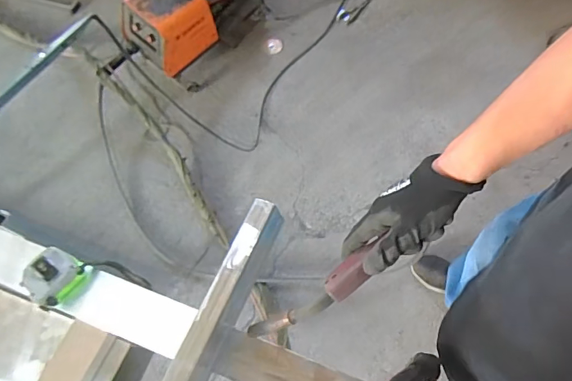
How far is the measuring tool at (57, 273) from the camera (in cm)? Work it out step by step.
Edge pixels: (74, 256), (34, 302)
Real size across the view ≈ 7.1 cm
Size in the image = sqrt((74 - 34)^2 + (302 - 256)^2) = 61 px
Focal length ≈ 450 px
Distance from the camera = focal length * real size / size in the image = 450 * 7.1 / 61 = 52.4 cm
